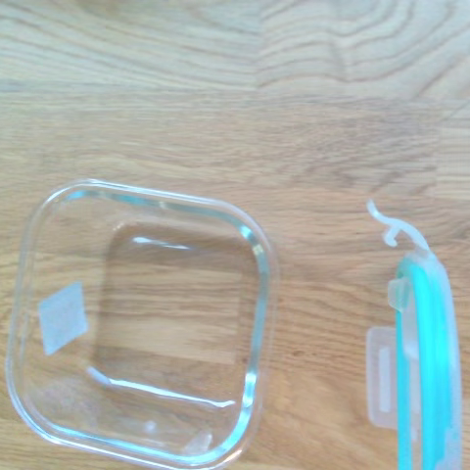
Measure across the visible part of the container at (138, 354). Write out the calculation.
Physical span ≈ 15.5 cm
Edge pixels: (14, 307), (269, 345)
Apparent span = √((269 - 14)² + (345 - 307)²) = 258 px
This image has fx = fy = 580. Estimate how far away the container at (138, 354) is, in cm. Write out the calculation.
Distance = focal length · physical span / apparent span = 580 · 15.5 / 258 = 34.8 cm
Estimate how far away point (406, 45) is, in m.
0.31
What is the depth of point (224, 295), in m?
0.32
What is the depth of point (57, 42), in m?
0.34
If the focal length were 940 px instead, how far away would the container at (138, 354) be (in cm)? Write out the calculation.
Distance = focal length · physical span / apparent span = 940 · 15.5 / 258 = 56.5 cm
